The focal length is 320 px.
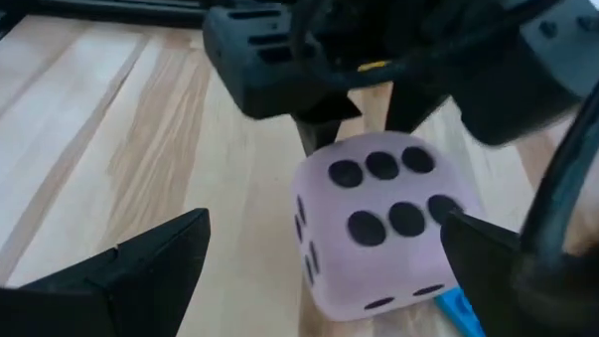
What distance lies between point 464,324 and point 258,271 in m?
0.125

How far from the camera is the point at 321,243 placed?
142mm

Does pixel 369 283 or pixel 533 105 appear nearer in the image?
pixel 533 105

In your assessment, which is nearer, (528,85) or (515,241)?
(515,241)

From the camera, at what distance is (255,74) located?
10.8 cm

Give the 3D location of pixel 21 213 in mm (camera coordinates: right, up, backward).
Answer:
(-190, -31, -218)

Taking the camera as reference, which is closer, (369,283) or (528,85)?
(528,85)

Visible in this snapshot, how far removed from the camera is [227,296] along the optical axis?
0.194 metres

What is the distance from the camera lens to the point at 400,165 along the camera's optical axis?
0.158 meters

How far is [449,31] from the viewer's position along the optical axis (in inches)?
4.74

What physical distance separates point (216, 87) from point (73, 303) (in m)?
0.269

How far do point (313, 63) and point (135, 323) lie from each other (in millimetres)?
93

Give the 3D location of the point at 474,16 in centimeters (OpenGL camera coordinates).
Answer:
(6.1, 5.3, -11.2)

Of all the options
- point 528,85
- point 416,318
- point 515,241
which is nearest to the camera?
point 515,241

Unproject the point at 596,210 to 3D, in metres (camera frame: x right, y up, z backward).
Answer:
(0.223, -0.031, -0.241)

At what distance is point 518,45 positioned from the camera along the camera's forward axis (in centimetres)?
10.1

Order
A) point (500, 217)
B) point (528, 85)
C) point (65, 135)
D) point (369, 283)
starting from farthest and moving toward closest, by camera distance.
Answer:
point (65, 135) → point (500, 217) → point (369, 283) → point (528, 85)

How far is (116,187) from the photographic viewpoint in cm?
23.4

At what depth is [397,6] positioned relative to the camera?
130 mm

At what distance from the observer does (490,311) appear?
85 millimetres

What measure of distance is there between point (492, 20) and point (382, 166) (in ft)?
0.243

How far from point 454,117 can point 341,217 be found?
0.664ft

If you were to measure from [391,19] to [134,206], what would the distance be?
0.200m
